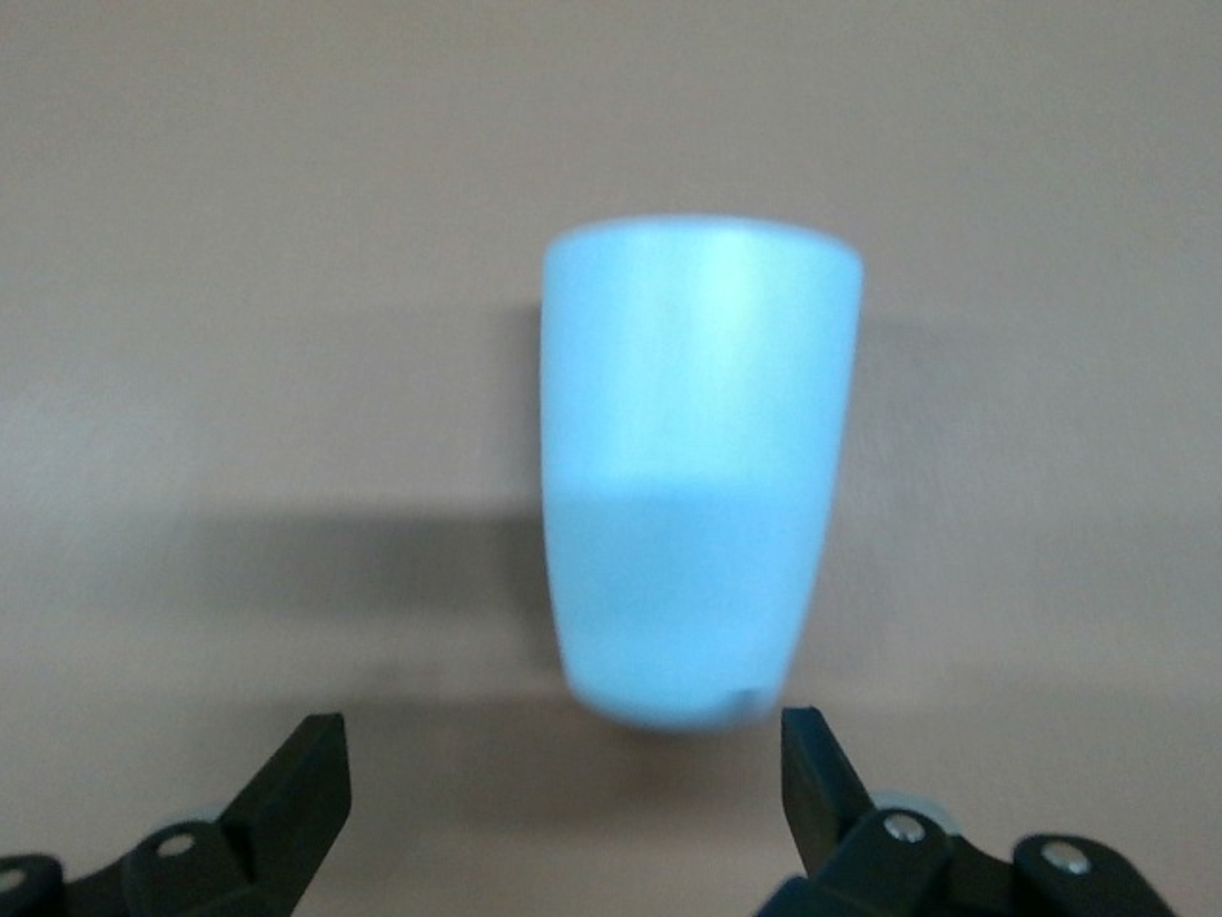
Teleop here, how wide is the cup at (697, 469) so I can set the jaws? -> Around 6.5 cm.
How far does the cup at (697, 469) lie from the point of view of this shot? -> Around 14.3 cm.
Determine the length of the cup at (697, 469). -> Around 10.5 cm.
